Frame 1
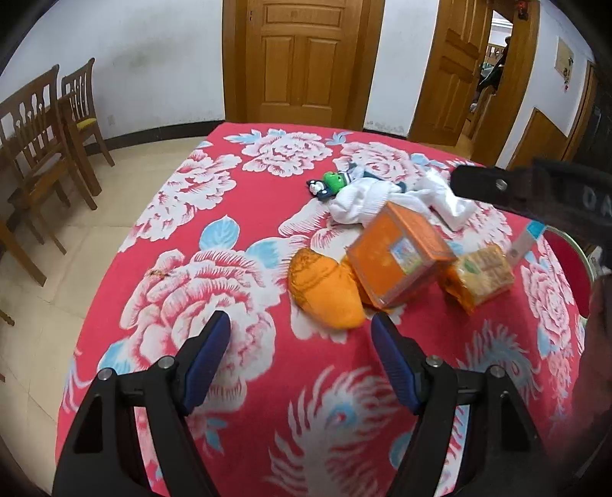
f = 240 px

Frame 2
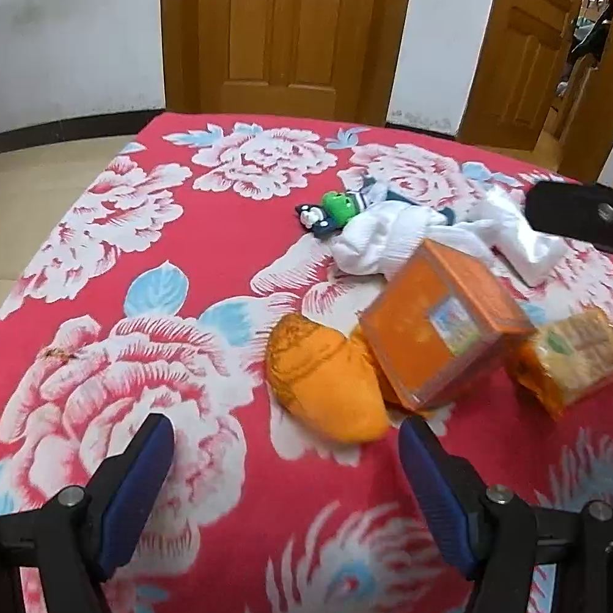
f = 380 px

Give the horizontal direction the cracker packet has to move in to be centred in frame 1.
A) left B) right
A)

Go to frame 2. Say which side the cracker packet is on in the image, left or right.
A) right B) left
A)

